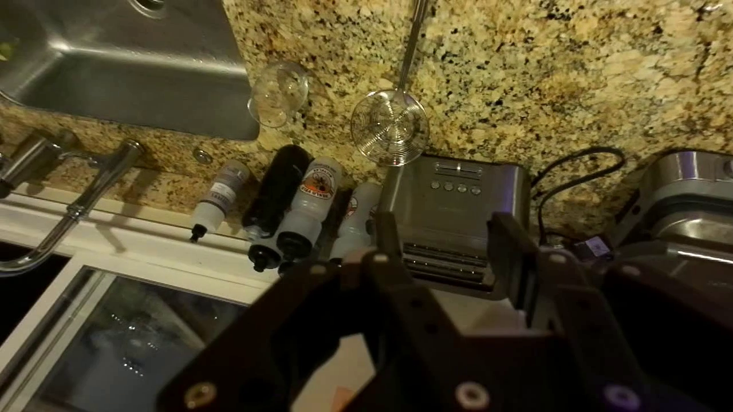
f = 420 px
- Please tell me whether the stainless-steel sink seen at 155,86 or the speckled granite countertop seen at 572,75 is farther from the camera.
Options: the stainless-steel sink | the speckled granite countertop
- the stainless-steel sink
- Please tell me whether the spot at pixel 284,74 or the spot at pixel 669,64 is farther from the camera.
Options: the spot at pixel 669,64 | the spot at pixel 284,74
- the spot at pixel 284,74
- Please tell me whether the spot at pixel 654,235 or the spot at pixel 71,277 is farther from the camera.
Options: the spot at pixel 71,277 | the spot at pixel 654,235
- the spot at pixel 71,277
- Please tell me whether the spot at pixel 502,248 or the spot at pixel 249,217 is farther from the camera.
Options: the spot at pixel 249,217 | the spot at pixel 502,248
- the spot at pixel 249,217
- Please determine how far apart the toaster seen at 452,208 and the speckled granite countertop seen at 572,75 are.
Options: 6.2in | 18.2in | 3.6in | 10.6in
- 10.6in
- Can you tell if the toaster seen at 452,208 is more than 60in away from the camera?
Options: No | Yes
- No
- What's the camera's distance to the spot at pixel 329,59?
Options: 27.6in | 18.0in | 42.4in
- 27.6in
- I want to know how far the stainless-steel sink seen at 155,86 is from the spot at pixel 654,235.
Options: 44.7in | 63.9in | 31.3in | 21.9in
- 44.7in
